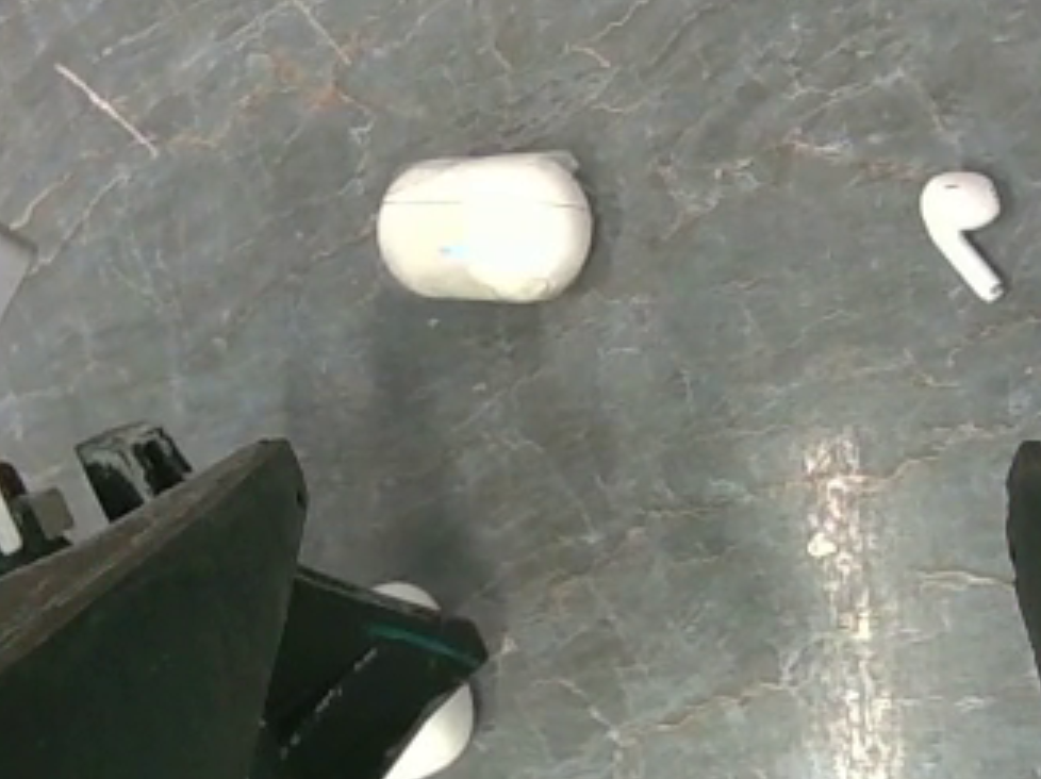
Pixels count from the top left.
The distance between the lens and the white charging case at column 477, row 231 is 34.2 cm.
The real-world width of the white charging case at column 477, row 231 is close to 3.9 cm.
